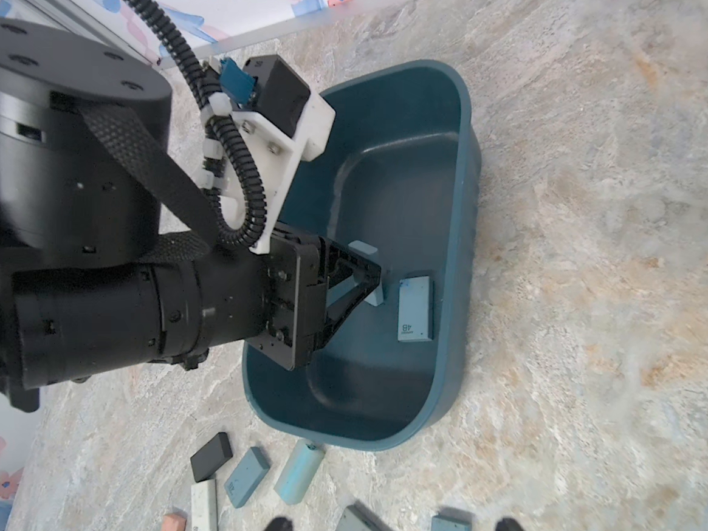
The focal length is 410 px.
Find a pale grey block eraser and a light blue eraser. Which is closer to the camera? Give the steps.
Pale grey block eraser: pixel (416, 286), depth ≈ 30.6 cm
Light blue eraser: pixel (250, 471), depth ≈ 35.5 cm
Compare the depths: 30.6 < 35.5
Closer to the camera: pale grey block eraser
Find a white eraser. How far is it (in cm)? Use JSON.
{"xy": [205, 488], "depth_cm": 37.8}
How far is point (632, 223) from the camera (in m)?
0.26
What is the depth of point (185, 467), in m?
0.41
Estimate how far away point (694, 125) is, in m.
0.25
